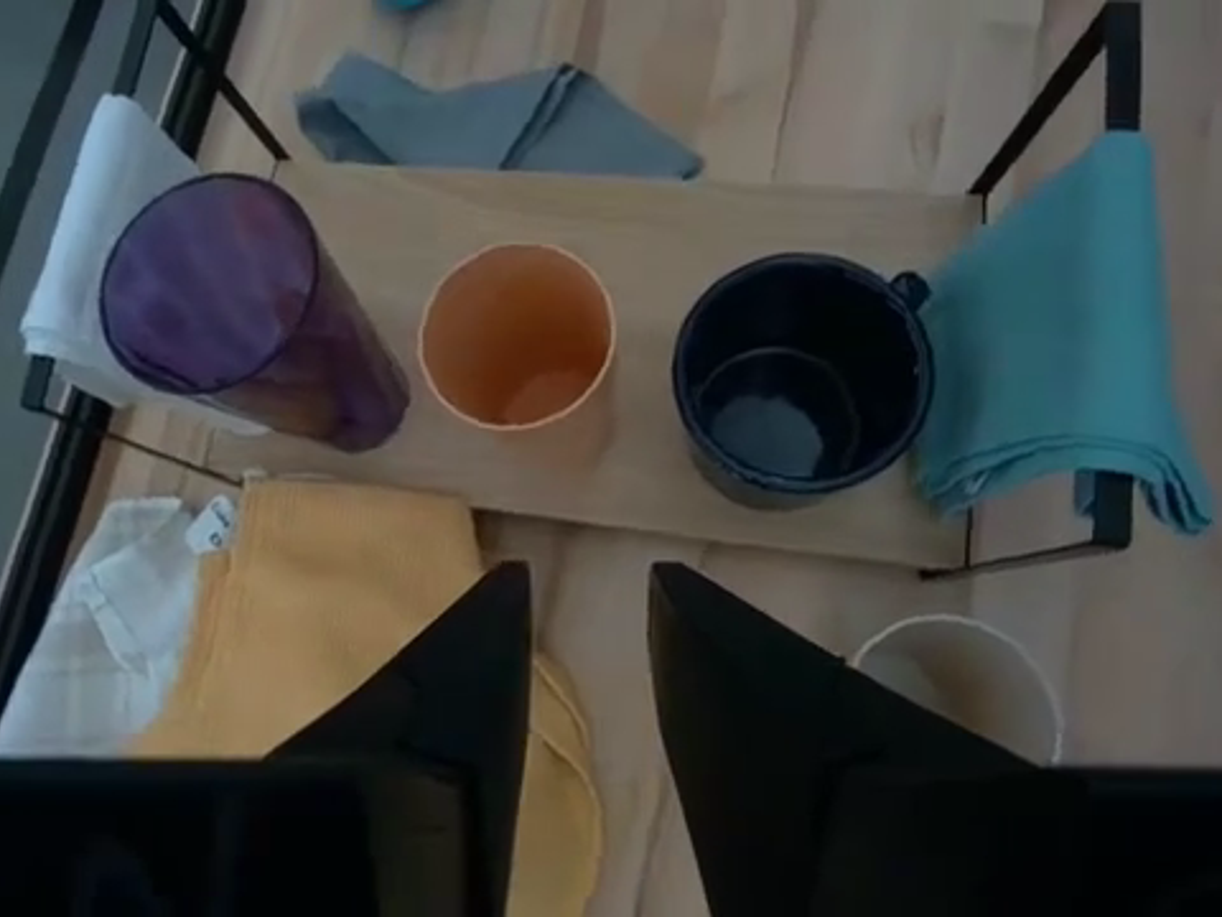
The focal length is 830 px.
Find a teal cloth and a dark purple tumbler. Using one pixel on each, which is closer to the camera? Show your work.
Teal cloth: pixel (1047, 309), depth ≈ 29.6 cm
Dark purple tumbler: pixel (232, 319), depth ≈ 36.0 cm
Compare the depths: 29.6 < 36.0
Closer: teal cloth
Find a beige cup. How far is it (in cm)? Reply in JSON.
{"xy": [940, 658], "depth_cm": 37.6}
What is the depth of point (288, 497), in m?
0.444
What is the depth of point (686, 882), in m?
0.418
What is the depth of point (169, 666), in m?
0.467
